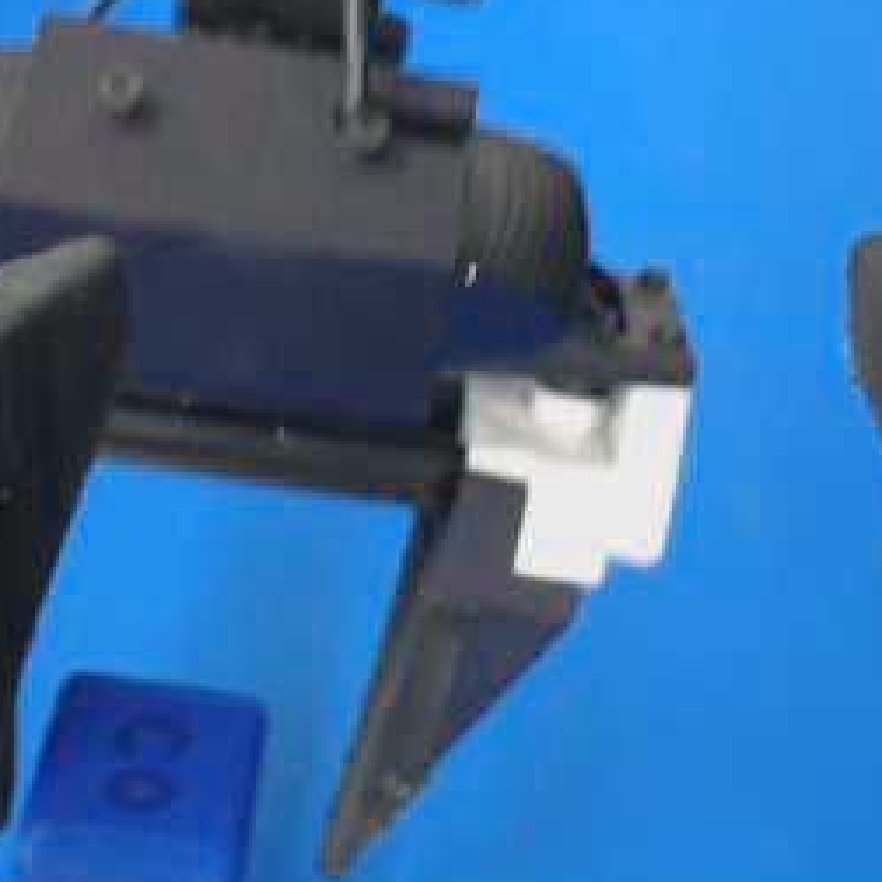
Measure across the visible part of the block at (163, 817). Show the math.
Physical span ≈ 3.5 cm
Endpoints: (31, 798), (246, 829)
Span in the image = √((246 - 31)² + (829 - 798)²) = 217 px
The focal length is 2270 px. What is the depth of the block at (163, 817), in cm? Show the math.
Depth = focal length · physical span / span in the image = 2270 · 3.5 / 217 = 36.6 cm
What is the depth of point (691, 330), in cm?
57.8
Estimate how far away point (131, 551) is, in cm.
48.7
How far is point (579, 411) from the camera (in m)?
0.30
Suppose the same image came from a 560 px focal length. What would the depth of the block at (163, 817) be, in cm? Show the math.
Depth = focal length · physical span / span in the image = 560 · 3.5 / 217 = 9.0 cm
